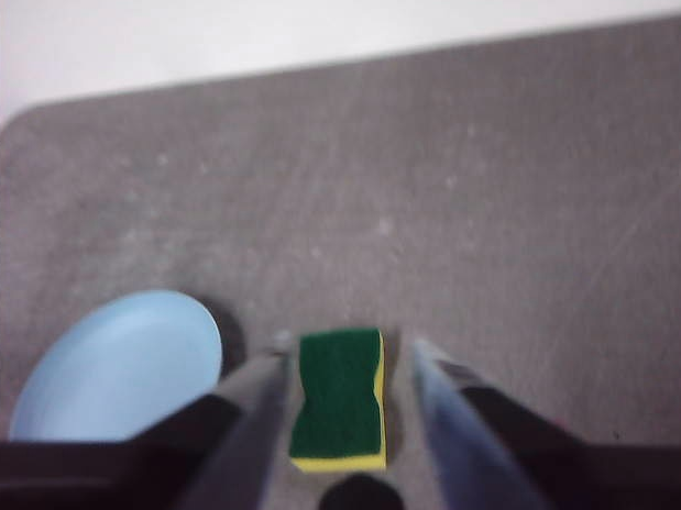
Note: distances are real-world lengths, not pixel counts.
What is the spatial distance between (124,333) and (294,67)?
0.47 metres

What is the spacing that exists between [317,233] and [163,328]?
0.18m

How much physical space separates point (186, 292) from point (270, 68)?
0.42 m

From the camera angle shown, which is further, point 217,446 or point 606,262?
point 606,262

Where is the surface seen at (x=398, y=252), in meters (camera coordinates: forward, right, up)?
(0.481, 0.057, 0.003)

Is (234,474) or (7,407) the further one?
(7,407)

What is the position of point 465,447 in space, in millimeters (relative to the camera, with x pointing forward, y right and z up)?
(91, 23, -36)

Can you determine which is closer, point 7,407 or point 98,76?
point 7,407

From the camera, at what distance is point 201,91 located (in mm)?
792

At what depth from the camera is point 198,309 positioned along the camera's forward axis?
1.554 feet

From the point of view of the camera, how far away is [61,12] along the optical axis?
0.77m

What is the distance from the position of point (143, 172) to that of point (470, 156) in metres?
0.44

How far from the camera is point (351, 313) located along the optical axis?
452 mm

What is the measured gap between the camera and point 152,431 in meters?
0.08

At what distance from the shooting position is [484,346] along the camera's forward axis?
39.7cm

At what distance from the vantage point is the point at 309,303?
472mm

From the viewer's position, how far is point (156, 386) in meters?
0.46

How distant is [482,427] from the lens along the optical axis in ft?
0.28

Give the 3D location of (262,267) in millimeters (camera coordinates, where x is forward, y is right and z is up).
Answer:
(518, -81, -13)

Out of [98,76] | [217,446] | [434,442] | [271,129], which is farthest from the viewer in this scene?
[98,76]

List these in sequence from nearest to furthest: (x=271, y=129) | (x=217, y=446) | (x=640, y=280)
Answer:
(x=217, y=446) < (x=640, y=280) < (x=271, y=129)

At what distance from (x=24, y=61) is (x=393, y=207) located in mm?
741

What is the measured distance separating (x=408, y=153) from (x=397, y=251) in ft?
0.47
